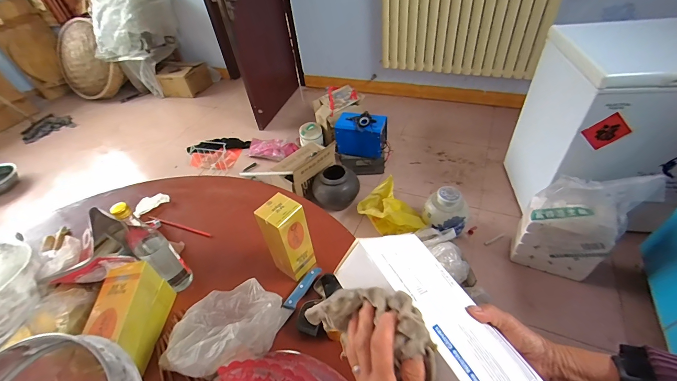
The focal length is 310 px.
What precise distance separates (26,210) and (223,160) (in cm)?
135.4

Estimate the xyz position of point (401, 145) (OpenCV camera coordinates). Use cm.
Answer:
(45.9, -32.8, 229.6)

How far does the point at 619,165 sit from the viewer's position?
52.42 inches

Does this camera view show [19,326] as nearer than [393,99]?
Yes

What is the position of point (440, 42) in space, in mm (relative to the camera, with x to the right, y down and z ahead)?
(750, -1083, 2294)

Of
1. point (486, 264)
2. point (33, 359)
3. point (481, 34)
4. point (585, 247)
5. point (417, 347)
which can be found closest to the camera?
point (417, 347)

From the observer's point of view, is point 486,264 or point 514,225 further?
point 514,225

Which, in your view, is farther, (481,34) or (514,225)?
(481,34)

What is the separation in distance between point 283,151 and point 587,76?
1.660m

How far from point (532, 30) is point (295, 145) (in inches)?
69.25

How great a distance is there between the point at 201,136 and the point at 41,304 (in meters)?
2.232

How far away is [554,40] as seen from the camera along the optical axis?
1315 mm

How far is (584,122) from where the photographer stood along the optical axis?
1.208m

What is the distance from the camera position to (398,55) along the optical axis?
242.3 cm

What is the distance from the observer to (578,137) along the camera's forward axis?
125.9 centimetres

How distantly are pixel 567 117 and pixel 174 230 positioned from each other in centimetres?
153.9

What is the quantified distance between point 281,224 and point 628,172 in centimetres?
155.5

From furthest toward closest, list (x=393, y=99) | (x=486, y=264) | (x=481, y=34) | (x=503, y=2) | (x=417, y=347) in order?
(x=393, y=99)
(x=481, y=34)
(x=503, y=2)
(x=486, y=264)
(x=417, y=347)

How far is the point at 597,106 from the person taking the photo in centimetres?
115.3

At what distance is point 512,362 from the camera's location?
328 millimetres

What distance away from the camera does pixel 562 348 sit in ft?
1.153

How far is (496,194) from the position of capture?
1805 millimetres

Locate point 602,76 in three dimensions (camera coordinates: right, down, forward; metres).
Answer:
(0.910, -0.393, 1.076)
